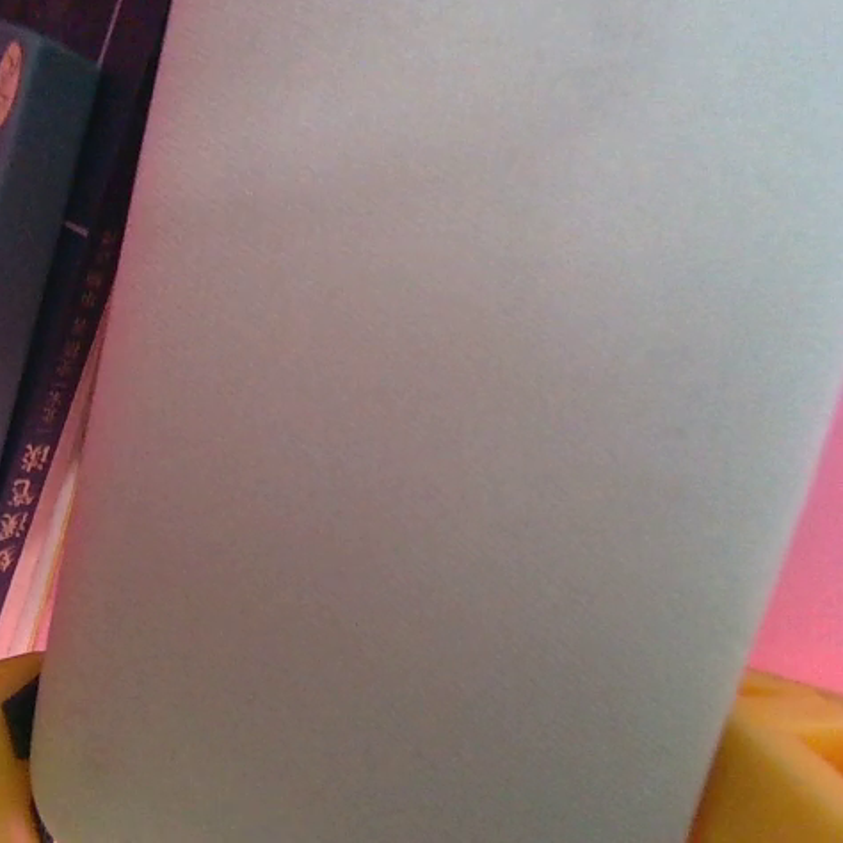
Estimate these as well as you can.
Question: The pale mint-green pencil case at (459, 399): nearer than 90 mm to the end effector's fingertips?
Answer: yes

